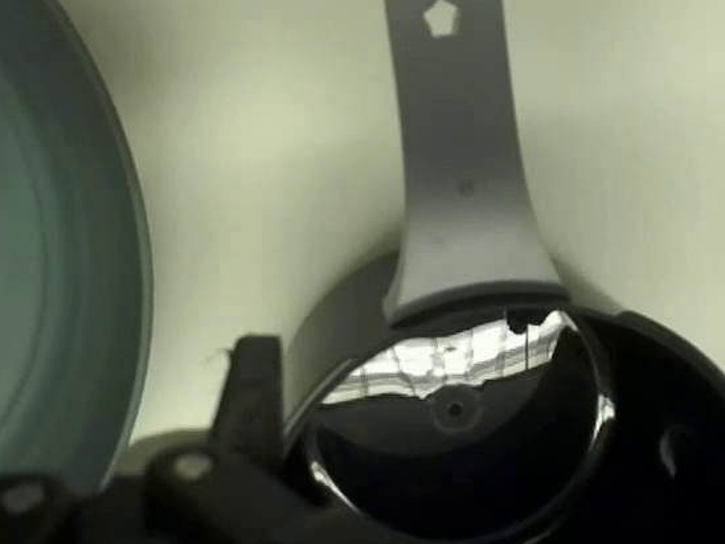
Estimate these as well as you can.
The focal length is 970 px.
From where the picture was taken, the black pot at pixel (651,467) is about 271 millimetres away.
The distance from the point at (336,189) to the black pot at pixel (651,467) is 117 millimetres.
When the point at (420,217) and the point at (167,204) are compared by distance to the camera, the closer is the point at (420,217).
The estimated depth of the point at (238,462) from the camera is 117 millimetres.
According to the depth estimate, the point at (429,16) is 196 millimetres from the camera.
